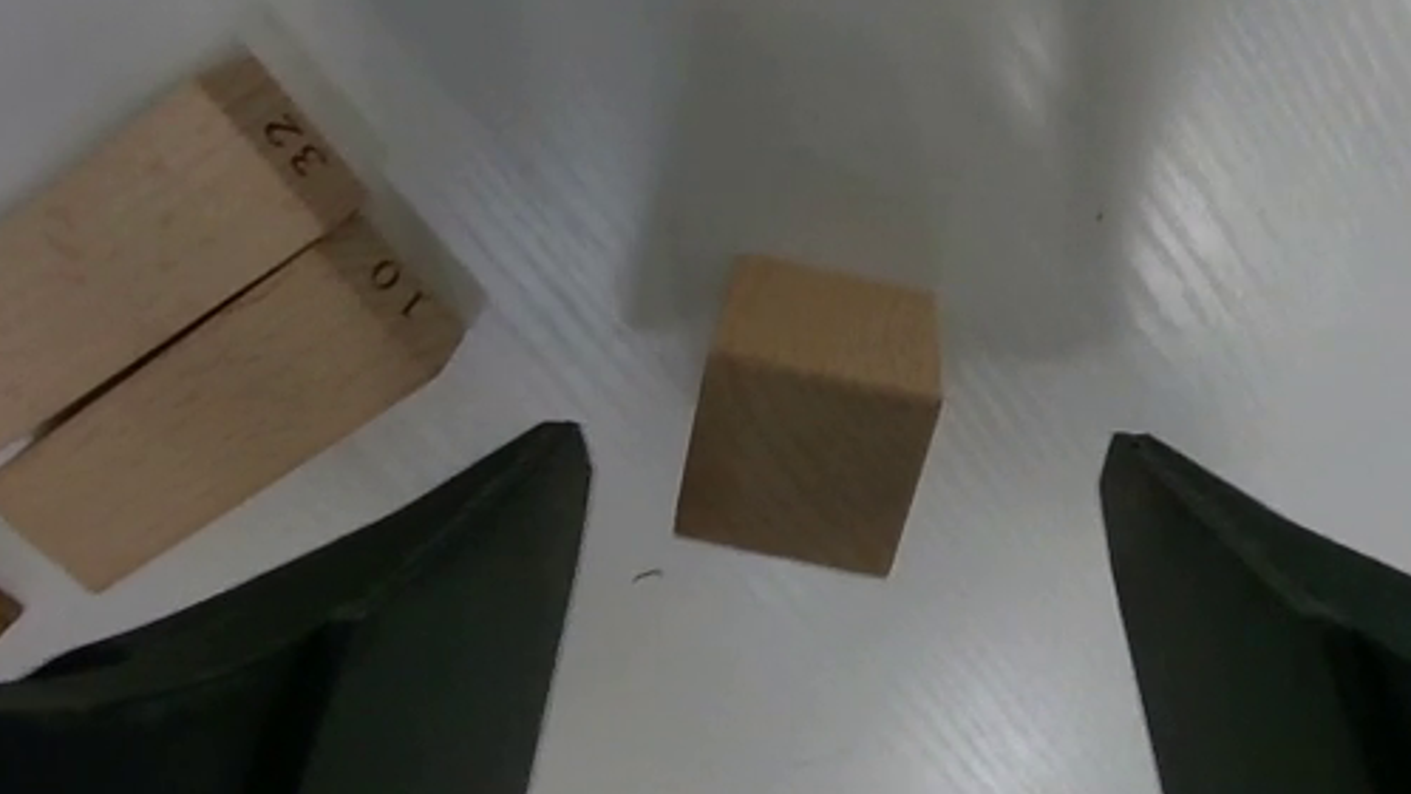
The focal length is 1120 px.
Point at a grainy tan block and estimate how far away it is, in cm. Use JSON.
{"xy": [222, 182], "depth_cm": 14.4}
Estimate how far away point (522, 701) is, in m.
0.122
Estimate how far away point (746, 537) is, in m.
0.148
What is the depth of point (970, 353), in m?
0.168
